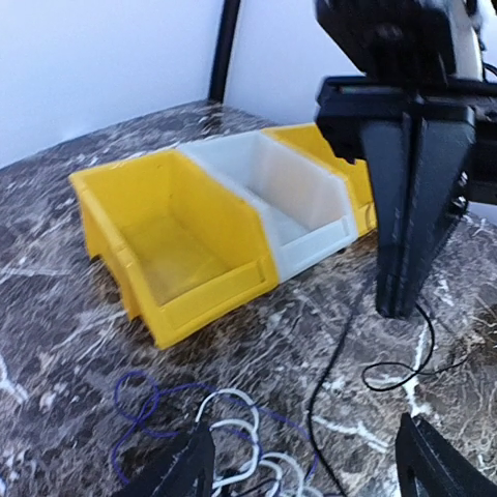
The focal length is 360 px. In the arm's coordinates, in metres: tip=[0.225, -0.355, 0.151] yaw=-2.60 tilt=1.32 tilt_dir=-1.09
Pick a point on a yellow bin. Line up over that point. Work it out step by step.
Yellow bin: pixel (180, 243)
Where the gripper would land: below the image
Offset right in the image ≈ -0.094 m
Offset up in the image ≈ 0.242 m
Image right, in the arm's axes = (cos(yaw), sin(yaw)) = (cos(-2.60), sin(-2.60)) = (-0.857, -0.516)
Image up, in the arm's axes = (-sin(yaw), cos(yaw)) = (0.516, -0.857)
Move = offset right × image right + offset up × image up = -0.094 × (-0.857, -0.516) + 0.242 × (0.516, -0.857) = (0.205, -0.159) m
Target = tip + move = (0.225, -0.355) + (0.205, -0.159) = (0.430, -0.514) m
Length of the move = √(0.205² + (-0.159)²) = 0.259 m
Already lined up (within 0.02 m)? 0.259 ≥ 0.02, so no
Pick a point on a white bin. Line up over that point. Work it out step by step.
White bin: pixel (300, 201)
Where the gripper would land: below the image
Offset right in the image ≈ 0.026 m
Offset up in the image ≈ 0.317 m
Image right, in the arm's axes = (cos(yaw), sin(yaw)) = (cos(-2.60), sin(-2.60)) = (-0.857, -0.516)
Image up, in the arm's axes = (-sin(yaw), cos(yaw)) = (0.516, -0.857)
Move = offset right × image right + offset up × image up = 0.026 × (-0.857, -0.516) + 0.317 × (0.516, -0.857) = (0.141, -0.285) m
Target = tip + move = (0.225, -0.355) + (0.141, -0.285) = (0.366, -0.640) m
Length of the move = √(0.141² + (-0.285)²) = 0.318 m
Already lined up (within 0.02 m)? 0.318 ≥ 0.02, so no
